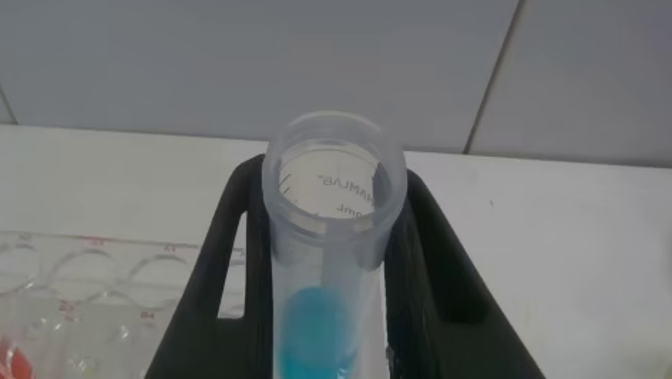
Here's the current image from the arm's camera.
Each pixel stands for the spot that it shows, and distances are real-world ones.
**Question:** Measure the spot at pixel (126, 207) to the spot at pixel (134, 369), straight line. Reply in plain English.
**Answer:** Around 14.5 centimeters.

**Question:** How far away does the rack at (47, 289) sit from the point where this was shot? Reply in plain English.
**Answer:** 20.0 centimeters, roughly.

**Question:** Which sits in front relative to the camera, the spot at pixel (333, 80) or the spot at pixel (134, 369)? Reply in plain English.
**Answer:** Should be the spot at pixel (134, 369).

**Question:** How far away from the viewer does the spot at pixel (434, 140) sit? Reply in plain English.
**Answer:** 40.3 centimeters from the camera.

